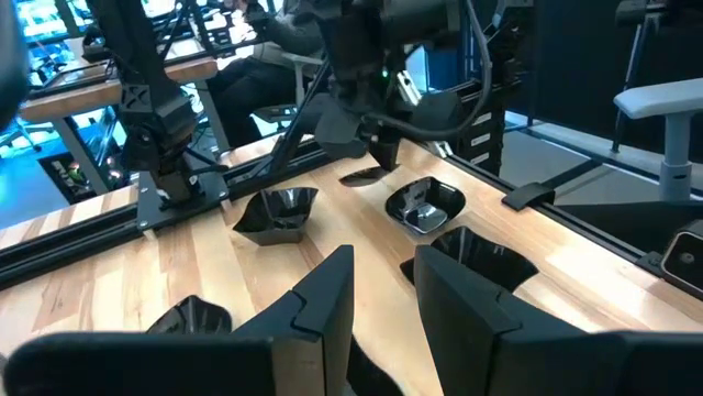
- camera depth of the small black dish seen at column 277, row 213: 18.4 inches
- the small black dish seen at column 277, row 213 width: 3.3 inches
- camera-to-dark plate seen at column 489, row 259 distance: 13.0 inches
